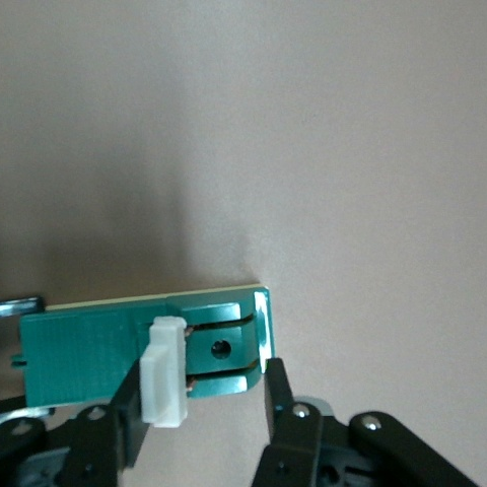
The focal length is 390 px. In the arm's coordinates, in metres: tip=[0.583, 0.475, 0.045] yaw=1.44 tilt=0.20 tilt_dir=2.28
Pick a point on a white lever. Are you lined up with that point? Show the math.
White lever: pixel (162, 370)
Going straight down, the gripper lands at: (206, 381)
Gap right in the picture ≈ -0.018 m
Gap up in the picture ≈ 0.013 m
Picture right, in the arm's axes = (cos(yaw), sin(yaw)) = (cos(1.44), sin(1.44)) = (0.130, 0.991)
Picture up, in the arm's axes = (-sin(yaw), cos(yaw)) = (-0.991, 0.130)
Move = gap right * picture right + gap up * picture up = -0.018 * (0.130, 0.991) + 0.013 * (-0.991, 0.130) = (-0.015, -0.016) m
Goal = tip + move = (0.583, 0.475) + (-0.015, -0.016) = (0.568, 0.459) m
Length of the move = sqrt((-0.015)^2 + (-0.016)^2) = 0.022 m
Lined up (within 0.02 m)? 0.022 >= 0.02, so no
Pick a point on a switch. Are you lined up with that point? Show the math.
Switch: pixel (89, 350)
Going straight down, the gripper lands at: (206, 381)
Gap right in the picture ≈ -0.053 m
Gap up in the picture ≈ 0.012 m
Picture right, in the arm's axes = (cos(yaw), sin(yaw)) = (cos(1.44), sin(1.44)) = (0.130, 0.991)
Picture up, in the arm's axes = (-sin(yaw), cos(yaw)) = (-0.991, 0.130)
Move = gap right * picture right + gap up * picture up = -0.053 * (0.130, 0.991) + 0.012 * (-0.991, 0.130) = (-0.019, -0.051) m
Goal = tip + move = (0.583, 0.475) + (-0.019, -0.051) = (0.564, 0.424) m
Length of the move = sqrt((-0.019)^2 + (-0.051)^2) = 0.054 m
Lined up (within 0.02 m)? 0.054 >= 0.02, so no
